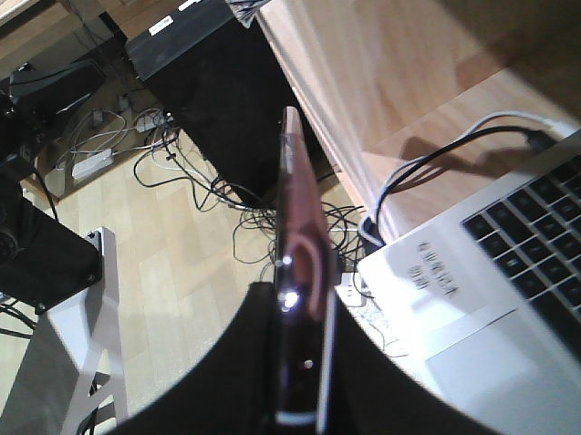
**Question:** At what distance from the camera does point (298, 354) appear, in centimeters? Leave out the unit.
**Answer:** 8.2

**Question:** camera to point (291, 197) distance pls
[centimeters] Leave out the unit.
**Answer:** 9.6

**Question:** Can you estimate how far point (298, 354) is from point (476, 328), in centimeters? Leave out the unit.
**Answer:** 26.2

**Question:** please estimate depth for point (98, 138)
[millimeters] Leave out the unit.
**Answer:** 2232

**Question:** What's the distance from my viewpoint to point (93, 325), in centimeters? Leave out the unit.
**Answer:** 52.2

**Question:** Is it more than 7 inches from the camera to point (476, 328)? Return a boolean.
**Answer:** true

